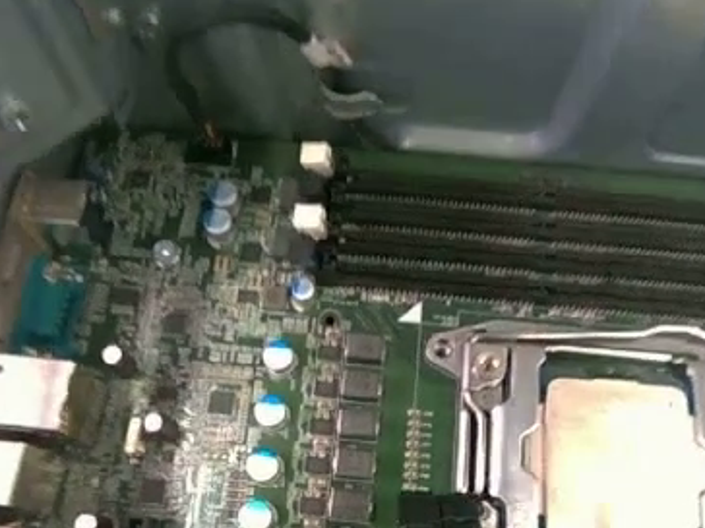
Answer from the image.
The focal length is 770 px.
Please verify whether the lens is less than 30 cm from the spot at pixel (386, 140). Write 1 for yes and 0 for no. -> 1
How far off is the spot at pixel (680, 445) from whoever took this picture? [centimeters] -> Around 20 cm.
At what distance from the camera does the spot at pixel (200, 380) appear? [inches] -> It's 8 in away.
